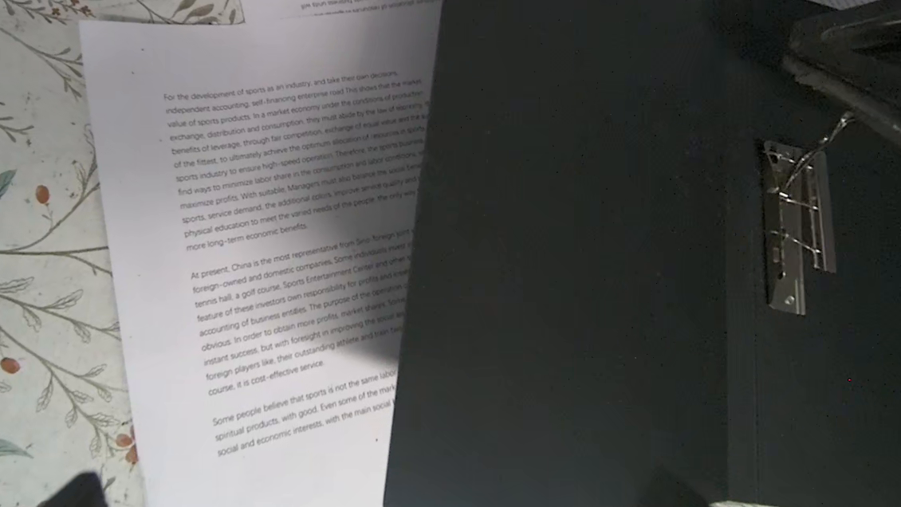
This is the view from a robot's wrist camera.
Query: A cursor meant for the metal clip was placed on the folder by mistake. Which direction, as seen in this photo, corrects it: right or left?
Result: right
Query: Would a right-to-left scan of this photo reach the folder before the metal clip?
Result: no
